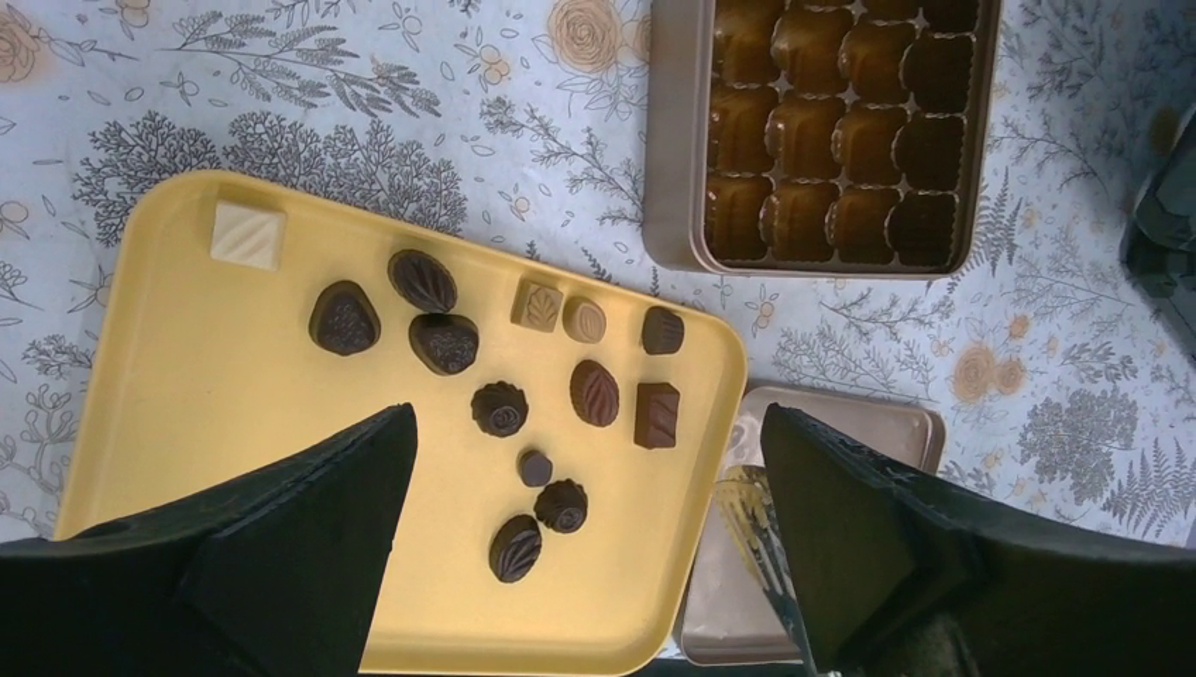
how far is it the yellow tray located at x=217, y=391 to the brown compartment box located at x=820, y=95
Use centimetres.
It's about 32.4 centimetres.

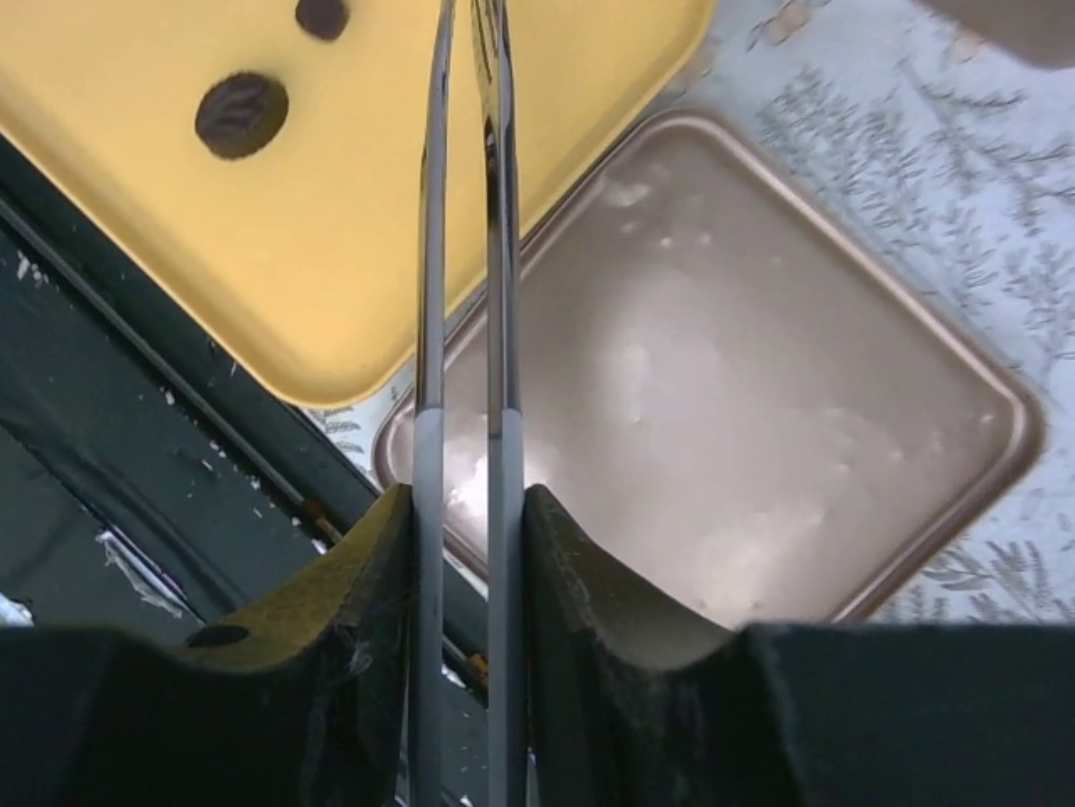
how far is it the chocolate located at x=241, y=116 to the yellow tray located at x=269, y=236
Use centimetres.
It's about 4.4 centimetres.

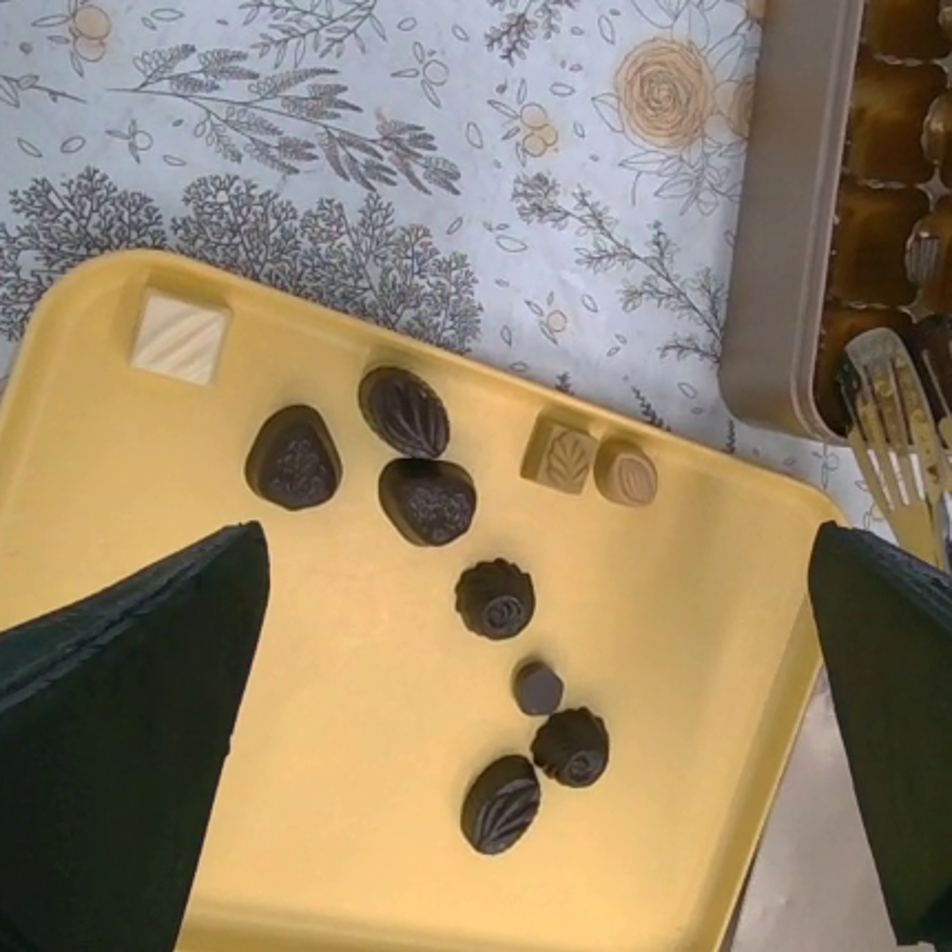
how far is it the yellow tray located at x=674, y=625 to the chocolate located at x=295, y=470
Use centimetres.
It's about 15.9 centimetres.

